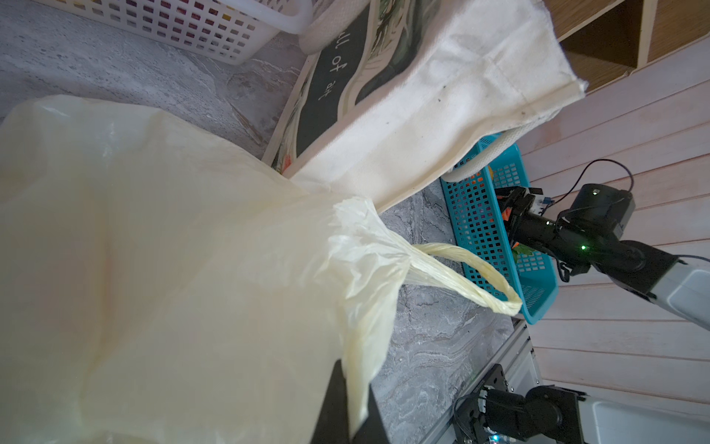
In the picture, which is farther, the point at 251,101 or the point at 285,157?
the point at 251,101

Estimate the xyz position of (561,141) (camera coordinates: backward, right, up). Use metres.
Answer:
(-0.594, 0.510, 0.196)

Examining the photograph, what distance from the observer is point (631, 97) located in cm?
50.8

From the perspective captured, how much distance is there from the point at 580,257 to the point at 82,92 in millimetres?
631

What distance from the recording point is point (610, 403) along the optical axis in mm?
335

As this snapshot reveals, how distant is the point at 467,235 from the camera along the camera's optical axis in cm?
50.6

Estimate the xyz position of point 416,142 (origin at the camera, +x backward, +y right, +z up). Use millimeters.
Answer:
(-203, 56, 66)

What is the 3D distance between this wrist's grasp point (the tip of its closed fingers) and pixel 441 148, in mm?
174

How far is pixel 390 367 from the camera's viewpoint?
0.346 metres

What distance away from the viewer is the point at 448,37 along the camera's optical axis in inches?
5.15

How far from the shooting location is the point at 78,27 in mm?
211

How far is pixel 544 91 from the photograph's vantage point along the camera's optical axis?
15.5 cm

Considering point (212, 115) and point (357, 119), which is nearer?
point (357, 119)

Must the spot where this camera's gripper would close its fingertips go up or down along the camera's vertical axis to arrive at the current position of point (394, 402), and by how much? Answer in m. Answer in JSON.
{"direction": "down", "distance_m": 0.169}

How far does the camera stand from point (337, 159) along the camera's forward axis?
211mm

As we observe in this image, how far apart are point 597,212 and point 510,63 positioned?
0.386 m

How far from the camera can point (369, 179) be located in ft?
0.800

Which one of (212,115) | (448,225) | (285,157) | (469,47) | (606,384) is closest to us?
(469,47)

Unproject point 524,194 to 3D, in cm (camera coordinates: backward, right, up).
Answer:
(-47.9, 34.1, 6.3)

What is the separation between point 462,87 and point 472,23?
45mm

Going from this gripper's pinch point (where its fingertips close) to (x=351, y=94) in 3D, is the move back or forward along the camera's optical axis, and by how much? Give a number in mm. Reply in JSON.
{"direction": "forward", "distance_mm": 86}

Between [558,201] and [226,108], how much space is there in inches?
28.61

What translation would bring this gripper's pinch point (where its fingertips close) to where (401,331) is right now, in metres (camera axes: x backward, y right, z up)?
(-0.280, 0.081, -0.093)

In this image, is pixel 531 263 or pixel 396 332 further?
pixel 531 263

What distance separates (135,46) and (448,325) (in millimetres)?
545

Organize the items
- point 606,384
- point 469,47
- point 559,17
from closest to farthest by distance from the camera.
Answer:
point 469,47
point 559,17
point 606,384

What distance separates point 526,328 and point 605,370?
15.8 cm
